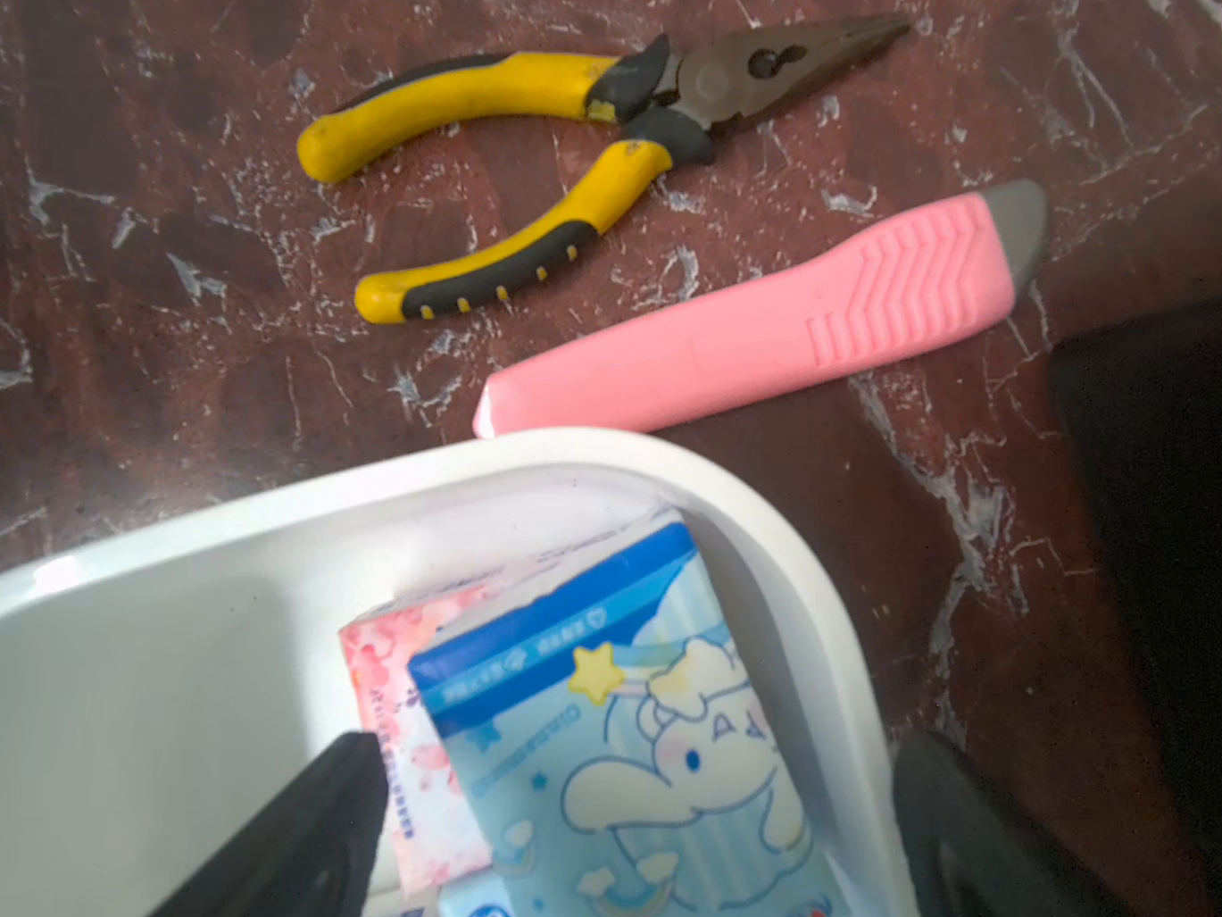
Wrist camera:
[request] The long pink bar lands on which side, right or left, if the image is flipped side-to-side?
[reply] Left.
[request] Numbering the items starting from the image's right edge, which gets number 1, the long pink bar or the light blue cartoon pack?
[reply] The long pink bar.
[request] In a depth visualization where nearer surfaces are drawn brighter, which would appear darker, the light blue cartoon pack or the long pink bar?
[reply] The long pink bar.
